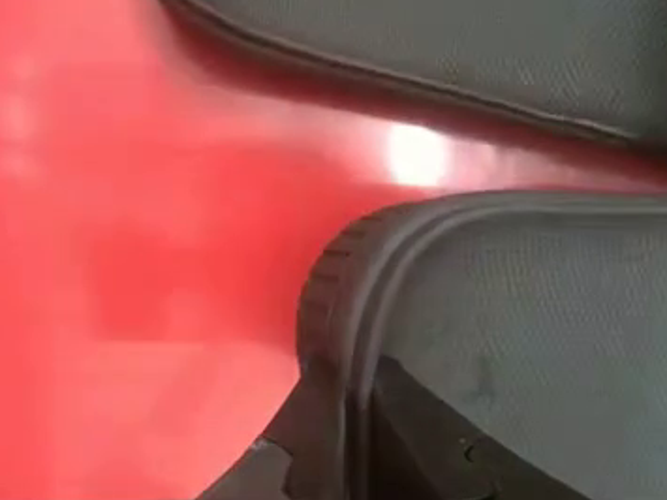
How far do you reckon the spot at pixel (25, 247) is from the spot at pixel (188, 68), in centimeters? Digits only.
6.7

Depth reading at the spot at pixel (25, 247), in centimeters? Digits only.
16.2

What's the z-distance of the spot at pixel (536, 359) from the camera, in centimeters? Digits only.
16.9

